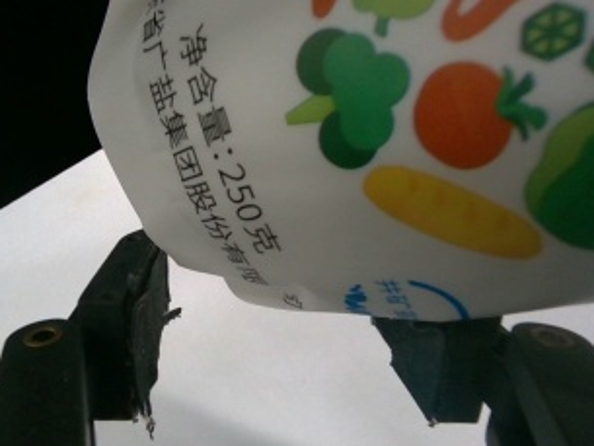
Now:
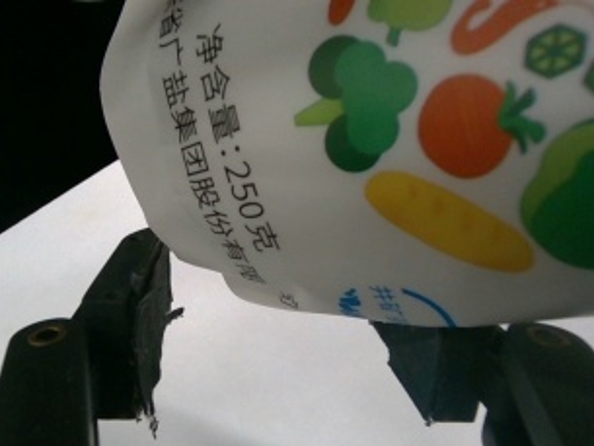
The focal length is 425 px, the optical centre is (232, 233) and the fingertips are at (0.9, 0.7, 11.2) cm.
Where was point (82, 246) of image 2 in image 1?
[75, 226]
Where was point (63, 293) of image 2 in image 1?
[57, 272]
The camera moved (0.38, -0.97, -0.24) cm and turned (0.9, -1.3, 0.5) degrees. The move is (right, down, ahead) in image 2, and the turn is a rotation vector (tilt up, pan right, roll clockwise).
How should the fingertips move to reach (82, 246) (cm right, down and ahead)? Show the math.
Match in image 1: (75, 226)
Lens distortion: small
Without the rotation = (75, 226) rotated by (-0.9, 1.3, -0.5) degrees = (86, 234)
Parallax in y = 234 - 246 = -12 px
Pixels from centre = 234 - 233 = 1 px
Depth = (focal length × move down - pixels from centre × move ahead) / parallax = (425 × (-0.97) - 1 × (-0.24)) / (-12) = (-412.25 - (-0.24)) / (-12) = -412.01 / (-12) = 34.3 cm
Right of the camera = (x - centre x) × depth / focal length = (82 - 232) × 34.3 / 425 = -12.1 cm
Down from the camera = (y - centre y) × depth / focal length = (246 - 233) × 34.3 / 425 = 1.0 cm
From the fingertips = (right, down, depth) - fingertips = (-12.1, 1.0, 34.3) - (0.9, 0.7, 11.2) = (-13.0, 0.3, 23.1) cm
Would the fingertips close on that exact spot? no
